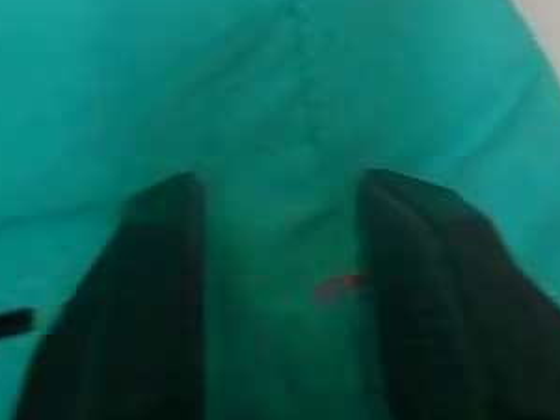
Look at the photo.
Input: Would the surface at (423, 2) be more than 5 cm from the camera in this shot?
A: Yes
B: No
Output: A
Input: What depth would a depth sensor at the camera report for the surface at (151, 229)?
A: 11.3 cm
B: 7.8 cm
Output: B
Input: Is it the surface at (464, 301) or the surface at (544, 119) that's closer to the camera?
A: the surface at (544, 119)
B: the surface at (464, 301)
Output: B
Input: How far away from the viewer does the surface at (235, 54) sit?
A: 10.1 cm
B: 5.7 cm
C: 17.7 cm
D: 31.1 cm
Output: A
